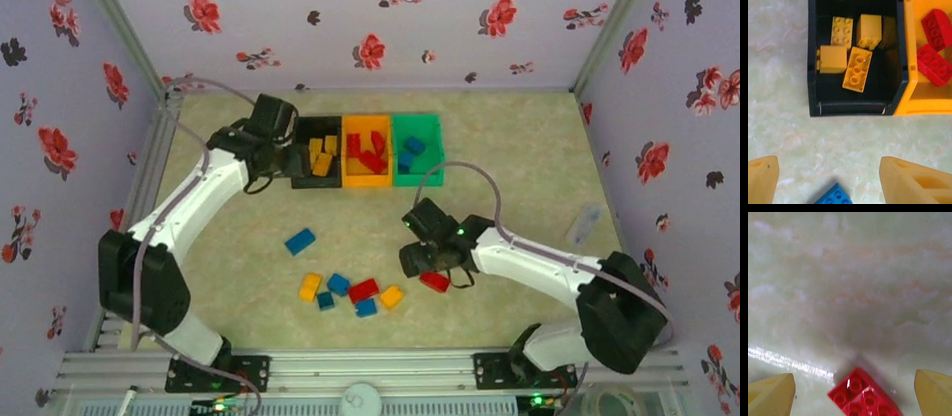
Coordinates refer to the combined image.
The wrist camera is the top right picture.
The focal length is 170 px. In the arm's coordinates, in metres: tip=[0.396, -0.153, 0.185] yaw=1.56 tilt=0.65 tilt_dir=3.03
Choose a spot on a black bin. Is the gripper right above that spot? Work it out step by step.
Black bin: at (813, 91)
Going straight down, the gripper lands at: (821, 135)
Offset right in the picture ≈ -0.012 m
Offset up in the picture ≈ 0.056 m
Picture right, in the arm's axes = (cos(yaw), sin(yaw)) = (cos(1.56), sin(1.56)) = (0.011, 1.000)
Picture up, in the arm's axes = (-sin(yaw), cos(yaw)) = (-1.000, 0.011)
Move = offset right * picture right + offset up * picture up = -0.012 * (0.011, 1.000) + 0.056 * (-1.000, 0.011) = (-0.056, -0.011) m
Goal = tip + move = (0.396, -0.153) + (-0.056, -0.011) = (0.340, -0.164) m
Length of the move = sqrt((-0.056)^2 + (-0.011)^2) = 0.057 m
Lined up (within 0.02 m)? 0.057 >= 0.02, so no
